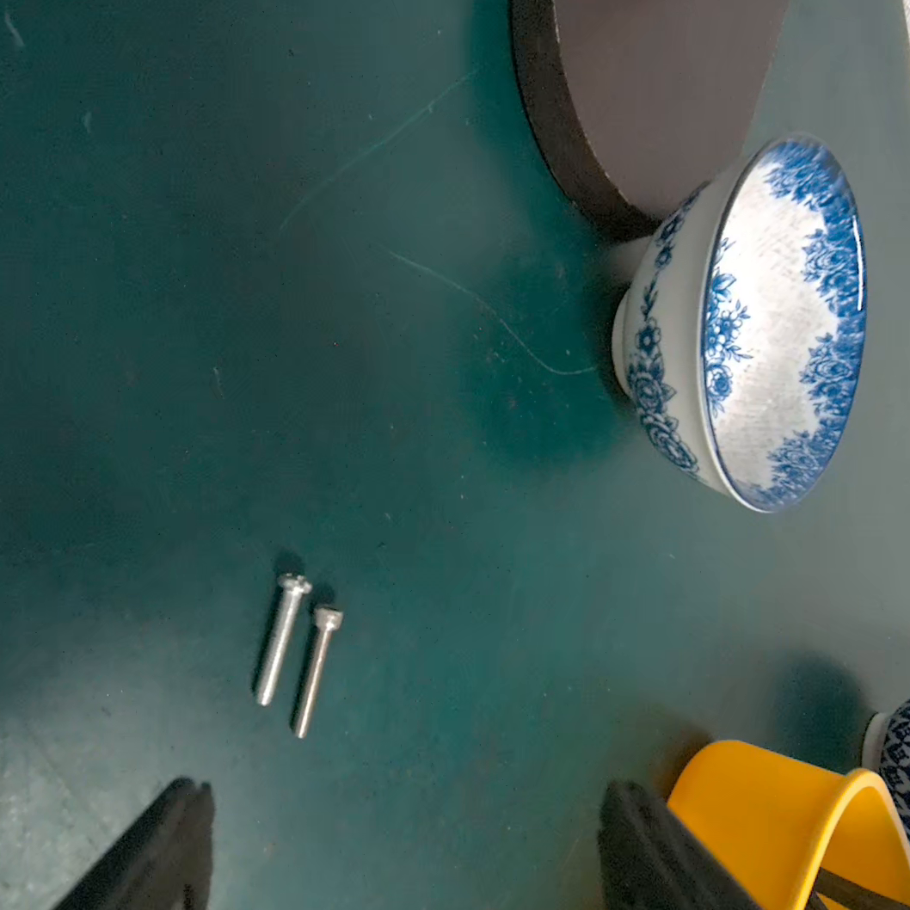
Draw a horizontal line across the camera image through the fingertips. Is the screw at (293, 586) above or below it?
Above.

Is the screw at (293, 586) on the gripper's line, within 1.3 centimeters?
No.

